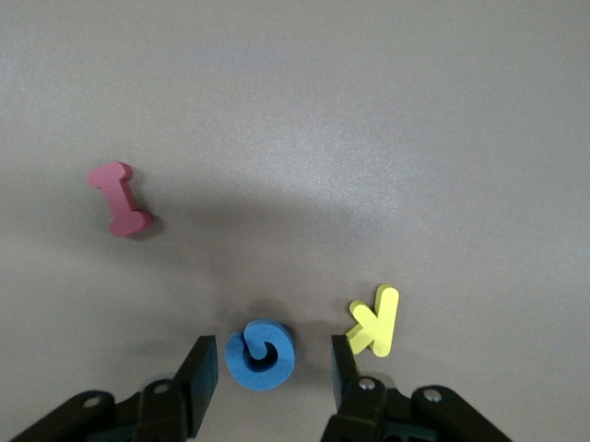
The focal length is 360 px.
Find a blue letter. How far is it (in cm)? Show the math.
Pixel: (261, 354)
Edges: (230, 373), (290, 337)
Apparent size = √((290 − 230)² + (373 − 337)²) = 70 px
Actual size ≈ 3.2 cm
Depth = focal length × actual size / apparent size = 360 × 3.2 / 70 = 16.5 cm
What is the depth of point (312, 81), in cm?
16.0
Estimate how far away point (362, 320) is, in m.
0.162
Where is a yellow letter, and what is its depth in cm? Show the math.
Pixel: (373, 320)
Edges: (353, 318), (395, 322)
Apparent size = √((395 − 353)² + (322 − 318)²) = 42 px
Actual size ≈ 1.9 cm
Depth = focal length × actual size / apparent size = 360 × 1.9 / 42 = 16.3 cm
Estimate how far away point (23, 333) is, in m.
0.162
